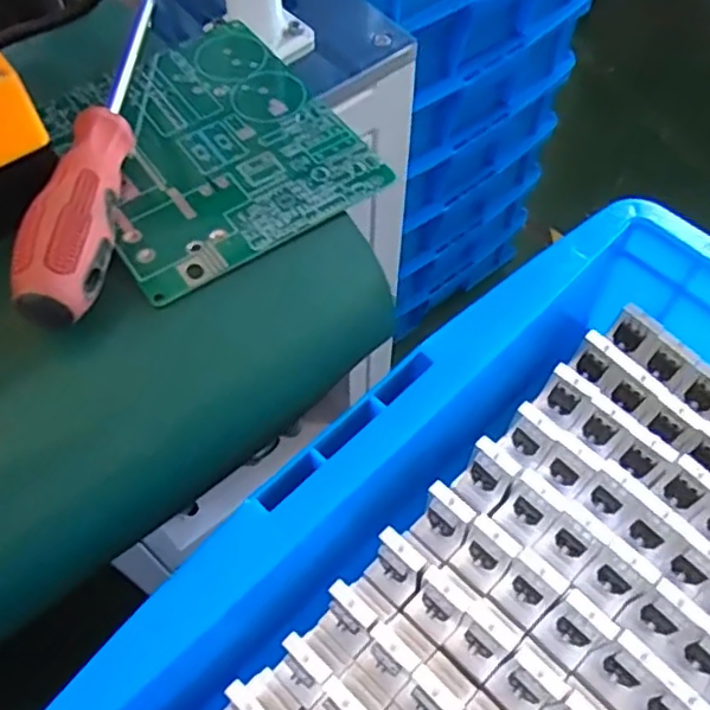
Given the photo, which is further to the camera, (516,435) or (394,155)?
(394,155)

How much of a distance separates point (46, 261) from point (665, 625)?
31.4cm

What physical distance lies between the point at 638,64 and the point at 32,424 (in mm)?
2038

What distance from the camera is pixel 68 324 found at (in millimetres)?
274

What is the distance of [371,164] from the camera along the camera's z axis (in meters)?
0.33

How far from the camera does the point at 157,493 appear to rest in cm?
31.6

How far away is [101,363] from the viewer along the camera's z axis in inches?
11.11

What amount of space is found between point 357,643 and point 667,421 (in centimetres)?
19.9

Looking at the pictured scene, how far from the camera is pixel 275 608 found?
13.32 inches

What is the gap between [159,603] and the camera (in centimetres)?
28.4

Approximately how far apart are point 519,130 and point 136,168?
34.51 inches

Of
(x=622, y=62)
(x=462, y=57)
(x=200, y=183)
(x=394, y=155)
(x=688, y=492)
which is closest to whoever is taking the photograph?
(x=200, y=183)

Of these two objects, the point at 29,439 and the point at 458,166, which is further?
the point at 458,166

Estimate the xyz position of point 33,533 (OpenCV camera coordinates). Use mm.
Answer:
(-132, 74, 287)

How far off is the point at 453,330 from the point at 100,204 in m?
0.17

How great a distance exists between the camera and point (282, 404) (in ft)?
1.11

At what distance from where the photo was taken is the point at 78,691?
26.9cm

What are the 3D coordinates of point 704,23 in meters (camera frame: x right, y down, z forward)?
(0.907, -0.858, 1.911)

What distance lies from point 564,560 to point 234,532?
17.7 centimetres

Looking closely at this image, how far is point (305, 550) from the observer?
0.32 m

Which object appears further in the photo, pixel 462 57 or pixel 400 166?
pixel 462 57

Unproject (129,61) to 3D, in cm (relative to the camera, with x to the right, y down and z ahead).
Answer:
(-10.9, -14.1, 35.0)

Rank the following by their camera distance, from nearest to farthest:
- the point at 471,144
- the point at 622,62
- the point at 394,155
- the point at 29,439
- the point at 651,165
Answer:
the point at 29,439 → the point at 394,155 → the point at 471,144 → the point at 651,165 → the point at 622,62
